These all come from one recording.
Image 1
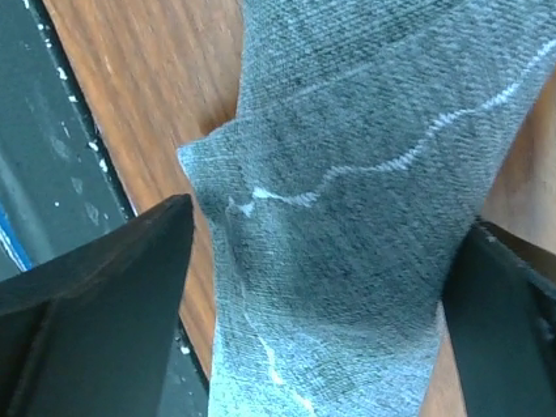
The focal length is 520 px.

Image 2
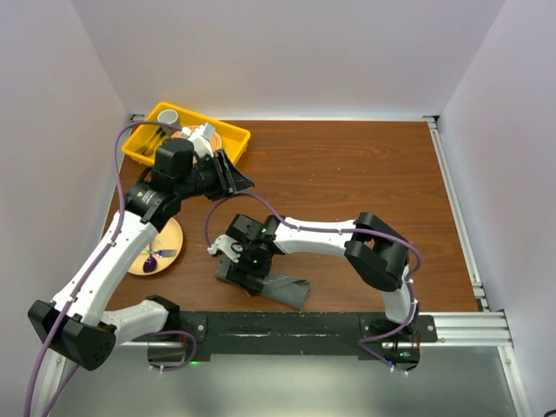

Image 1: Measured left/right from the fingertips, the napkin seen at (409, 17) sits 2 centimeters right.
